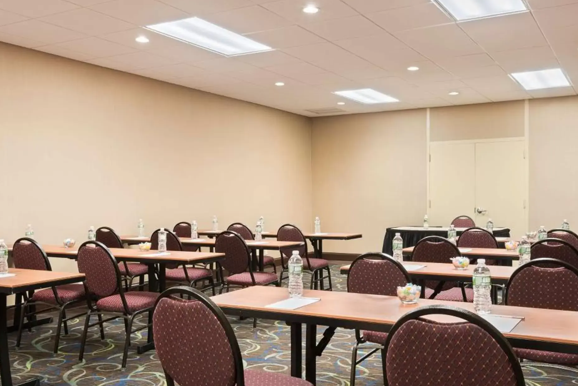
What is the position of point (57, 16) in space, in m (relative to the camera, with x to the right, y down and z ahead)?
(-2.10, -1.60, 5.32)

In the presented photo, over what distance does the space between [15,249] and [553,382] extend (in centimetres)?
444

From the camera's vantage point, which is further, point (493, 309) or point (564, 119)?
point (564, 119)

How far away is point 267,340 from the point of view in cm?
504

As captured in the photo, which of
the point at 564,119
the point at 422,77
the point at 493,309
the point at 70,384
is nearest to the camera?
the point at 493,309

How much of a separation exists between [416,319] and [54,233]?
5956 mm

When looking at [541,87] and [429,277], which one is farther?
[541,87]

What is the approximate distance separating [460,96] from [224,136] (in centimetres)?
405

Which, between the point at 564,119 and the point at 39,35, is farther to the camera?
the point at 564,119

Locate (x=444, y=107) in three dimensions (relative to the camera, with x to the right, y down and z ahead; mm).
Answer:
(2956, -1618, 10475)

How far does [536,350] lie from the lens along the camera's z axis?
7.92 feet

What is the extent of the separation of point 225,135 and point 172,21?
409cm

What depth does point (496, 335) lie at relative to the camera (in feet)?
4.89

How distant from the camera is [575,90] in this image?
8790 mm

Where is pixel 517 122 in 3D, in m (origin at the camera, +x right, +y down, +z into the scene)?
(4.10, -1.25, 9.80)

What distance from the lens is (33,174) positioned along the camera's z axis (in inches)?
255

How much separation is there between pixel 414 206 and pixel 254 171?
3.19 meters

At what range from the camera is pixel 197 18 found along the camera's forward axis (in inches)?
212

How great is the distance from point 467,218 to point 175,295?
22.2 feet

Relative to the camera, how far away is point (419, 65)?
7.14m

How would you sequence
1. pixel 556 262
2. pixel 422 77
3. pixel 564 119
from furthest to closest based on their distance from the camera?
pixel 564 119 → pixel 422 77 → pixel 556 262

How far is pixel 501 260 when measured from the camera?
5765 mm

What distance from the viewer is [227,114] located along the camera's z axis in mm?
9586
